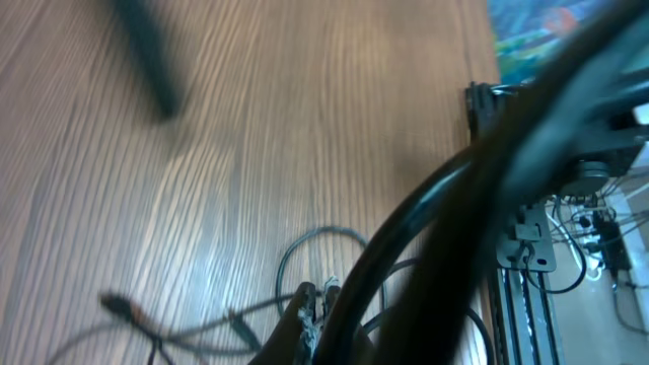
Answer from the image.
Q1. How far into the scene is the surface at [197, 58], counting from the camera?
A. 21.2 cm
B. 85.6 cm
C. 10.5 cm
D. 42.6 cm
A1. D. 42.6 cm

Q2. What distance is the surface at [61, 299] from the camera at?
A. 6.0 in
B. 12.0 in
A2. B. 12.0 in

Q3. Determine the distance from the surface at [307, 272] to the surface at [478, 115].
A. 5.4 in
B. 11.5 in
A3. B. 11.5 in

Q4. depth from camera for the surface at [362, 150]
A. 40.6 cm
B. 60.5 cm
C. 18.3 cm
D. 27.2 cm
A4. A. 40.6 cm

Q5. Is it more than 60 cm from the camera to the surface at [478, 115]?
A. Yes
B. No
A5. B. No

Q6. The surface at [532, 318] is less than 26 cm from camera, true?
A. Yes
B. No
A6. B. No

